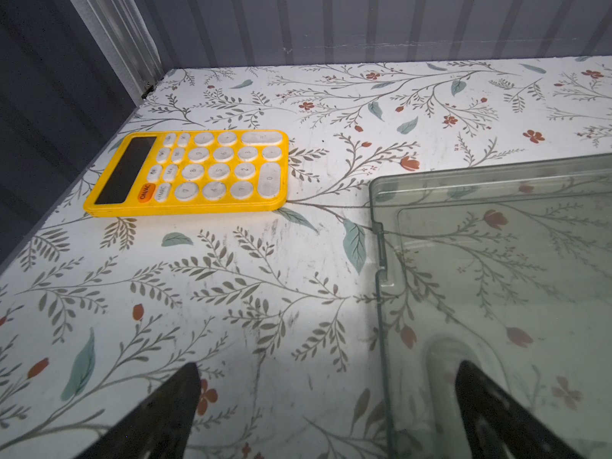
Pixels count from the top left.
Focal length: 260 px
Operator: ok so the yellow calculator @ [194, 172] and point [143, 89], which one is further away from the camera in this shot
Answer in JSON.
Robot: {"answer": "point [143, 89]"}
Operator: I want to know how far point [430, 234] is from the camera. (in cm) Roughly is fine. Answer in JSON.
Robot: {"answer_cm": 17}
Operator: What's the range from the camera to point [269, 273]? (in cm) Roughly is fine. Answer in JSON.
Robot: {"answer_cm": 17}
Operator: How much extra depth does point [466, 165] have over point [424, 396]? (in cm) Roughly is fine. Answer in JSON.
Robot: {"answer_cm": 8}
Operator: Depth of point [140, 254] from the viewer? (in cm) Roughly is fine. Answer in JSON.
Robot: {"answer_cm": 19}
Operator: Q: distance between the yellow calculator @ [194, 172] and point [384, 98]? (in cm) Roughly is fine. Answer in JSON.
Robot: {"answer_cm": 20}
